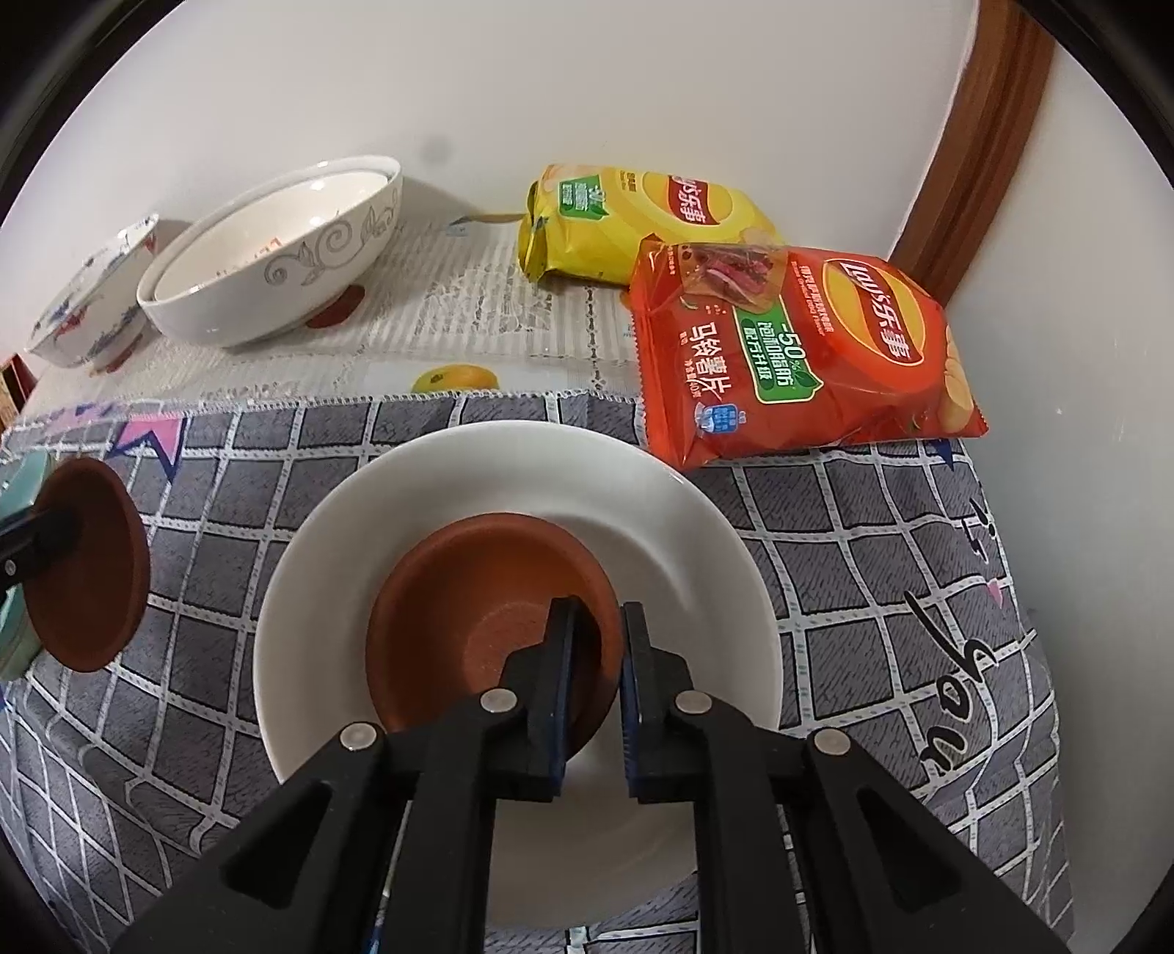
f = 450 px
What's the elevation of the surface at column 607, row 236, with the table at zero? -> 42 mm
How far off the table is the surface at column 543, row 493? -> 36 mm
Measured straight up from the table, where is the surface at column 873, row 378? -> 50 mm
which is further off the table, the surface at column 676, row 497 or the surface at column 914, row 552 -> The surface at column 676, row 497
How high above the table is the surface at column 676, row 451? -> 22 mm
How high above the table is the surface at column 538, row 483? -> 38 mm
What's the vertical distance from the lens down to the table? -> 140 mm
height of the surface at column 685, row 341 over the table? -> 44 mm
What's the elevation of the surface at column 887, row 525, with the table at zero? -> 0 mm
